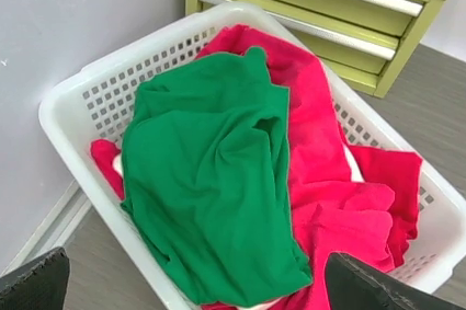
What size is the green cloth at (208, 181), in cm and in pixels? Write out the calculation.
True span ≈ 23.5 cm
Opposite edges: (194, 61), (224, 303)
Span in the image = √((224 - 194)² + (303 - 61)²) = 244 px
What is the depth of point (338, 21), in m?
0.486
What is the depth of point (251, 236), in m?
0.335
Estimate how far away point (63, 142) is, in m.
0.379
